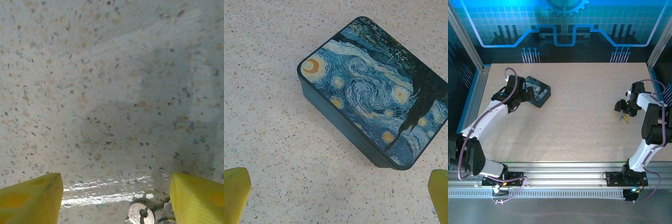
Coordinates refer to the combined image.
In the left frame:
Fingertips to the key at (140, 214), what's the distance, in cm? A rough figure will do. approx 4 cm
